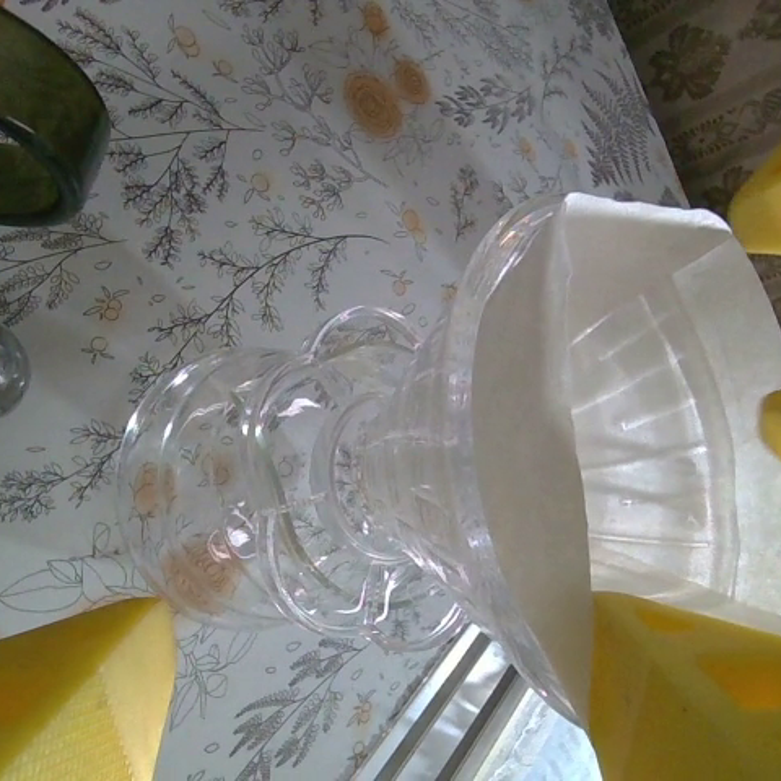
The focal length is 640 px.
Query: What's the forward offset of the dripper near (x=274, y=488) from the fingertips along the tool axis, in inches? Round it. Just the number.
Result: 6
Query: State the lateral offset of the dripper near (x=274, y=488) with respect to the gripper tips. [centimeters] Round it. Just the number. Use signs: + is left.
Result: 4
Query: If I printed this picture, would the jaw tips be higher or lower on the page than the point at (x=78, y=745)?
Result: higher
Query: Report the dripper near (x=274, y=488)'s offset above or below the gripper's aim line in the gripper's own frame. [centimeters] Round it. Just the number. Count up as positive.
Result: -8
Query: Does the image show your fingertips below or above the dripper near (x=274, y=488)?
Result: below
